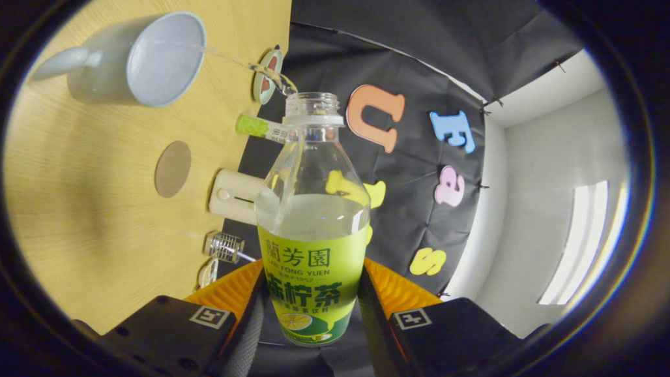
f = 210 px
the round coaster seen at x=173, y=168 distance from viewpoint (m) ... 0.24
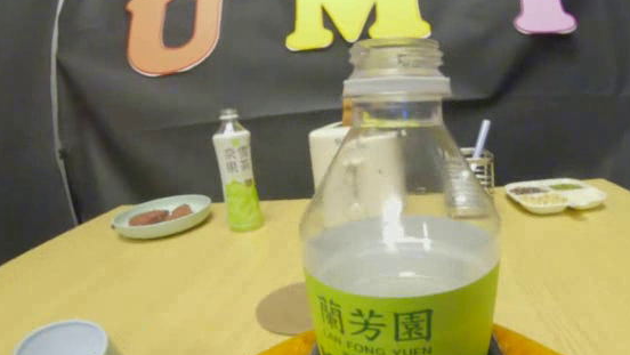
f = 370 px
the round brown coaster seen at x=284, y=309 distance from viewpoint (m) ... 0.34
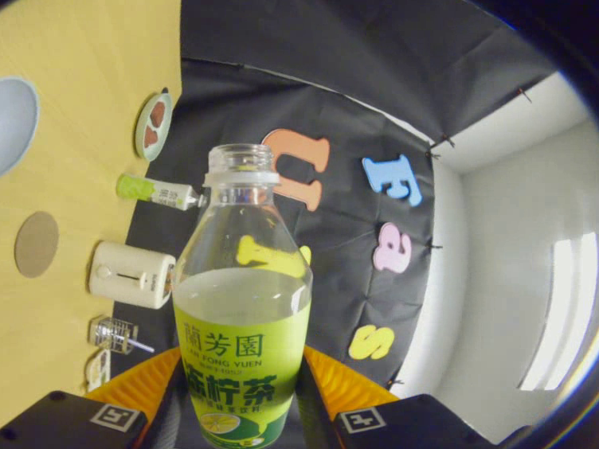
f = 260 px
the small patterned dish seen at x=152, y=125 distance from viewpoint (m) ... 0.51
